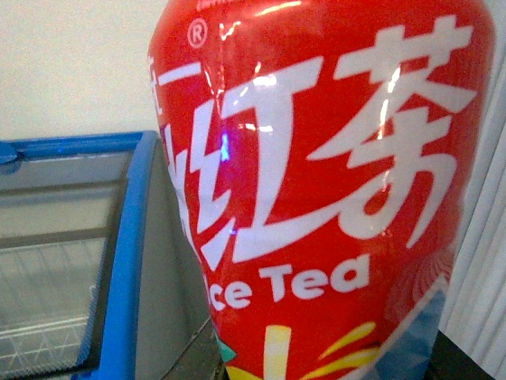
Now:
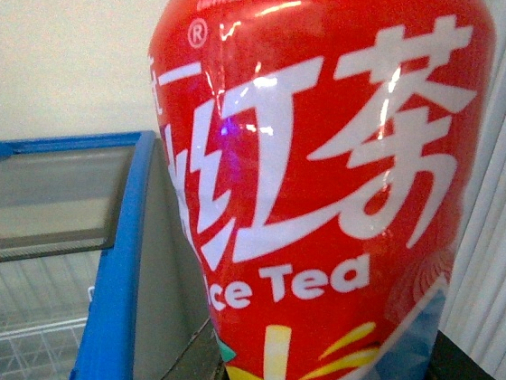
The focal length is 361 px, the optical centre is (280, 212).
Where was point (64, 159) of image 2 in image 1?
[65, 159]
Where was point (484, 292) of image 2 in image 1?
[485, 293]
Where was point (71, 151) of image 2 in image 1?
[72, 151]
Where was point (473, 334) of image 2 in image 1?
[475, 334]
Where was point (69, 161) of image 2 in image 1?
[70, 161]
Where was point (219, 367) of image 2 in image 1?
on the gripper
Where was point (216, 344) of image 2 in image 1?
on the gripper
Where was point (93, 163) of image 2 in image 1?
[94, 163]
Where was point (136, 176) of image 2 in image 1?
[137, 177]
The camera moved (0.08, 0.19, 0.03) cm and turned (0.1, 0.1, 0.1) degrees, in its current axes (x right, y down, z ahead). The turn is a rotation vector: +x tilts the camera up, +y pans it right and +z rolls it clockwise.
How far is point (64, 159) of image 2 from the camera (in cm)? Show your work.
In image 1: (65, 159)
Lens distortion: small
Without the rotation = (65, 159) rotated by (-0.1, -0.1, -0.1) degrees = (64, 160)
Shift in y = 160 - 159 = 1 px, too small to triangulate
Depth by eye ≈ 66.2 cm
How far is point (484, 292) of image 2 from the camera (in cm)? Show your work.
In image 1: (485, 293)
Lens distortion: small
Without the rotation = (485, 293) rotated by (-0.1, -0.1, -0.1) degrees = (484, 293)
Shift in y = 293 - 292 = 1 px, too small to triangulate
Depth by eye ≈ 53.3 cm
